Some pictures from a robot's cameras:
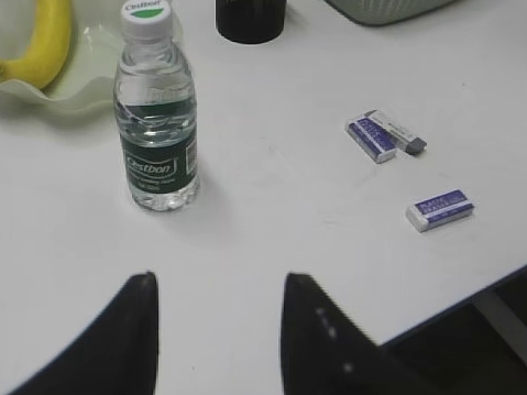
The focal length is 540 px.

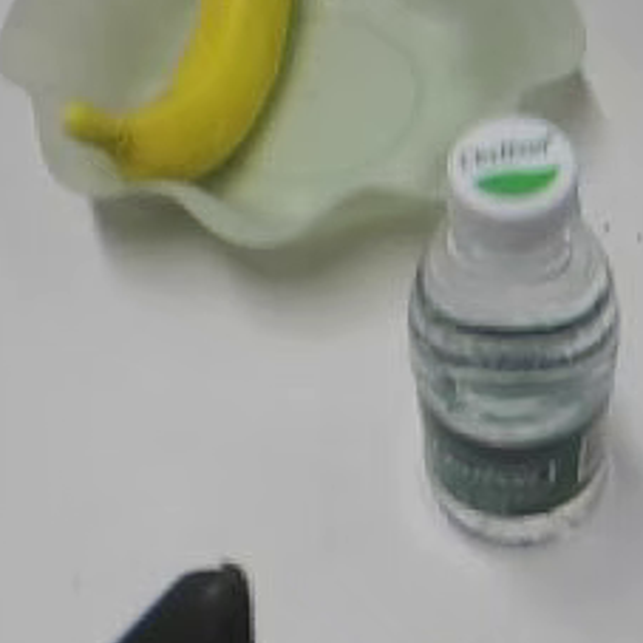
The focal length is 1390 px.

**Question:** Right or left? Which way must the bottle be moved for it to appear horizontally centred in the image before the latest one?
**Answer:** right

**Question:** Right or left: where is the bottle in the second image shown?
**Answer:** right

